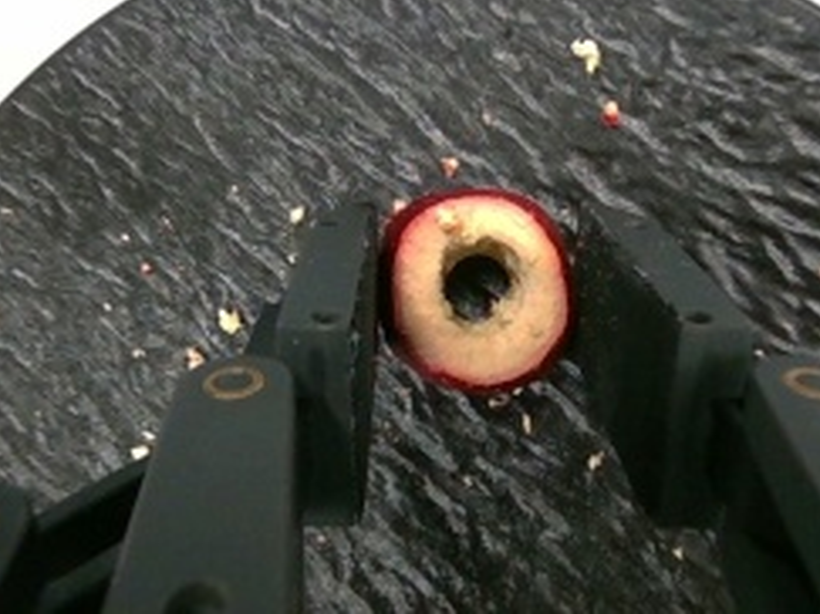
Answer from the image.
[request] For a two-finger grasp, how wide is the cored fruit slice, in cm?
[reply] 2.2 cm
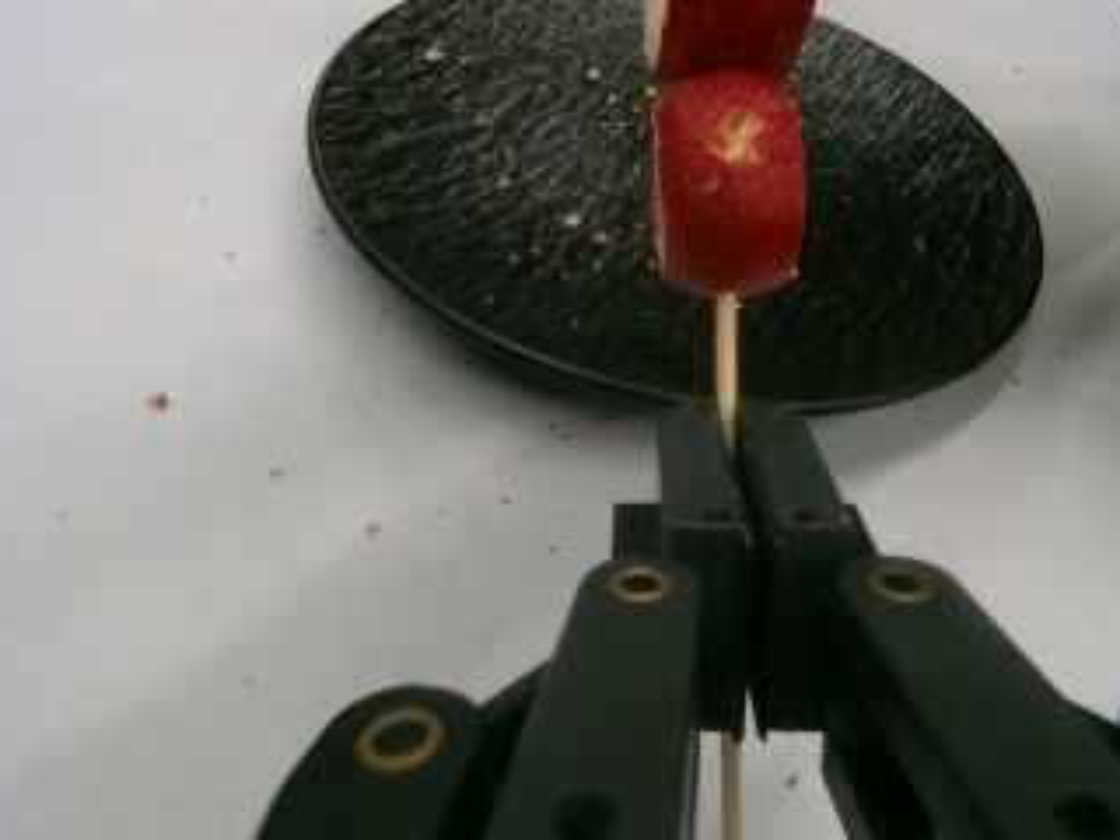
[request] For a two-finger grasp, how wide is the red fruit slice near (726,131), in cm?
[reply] 1.8 cm
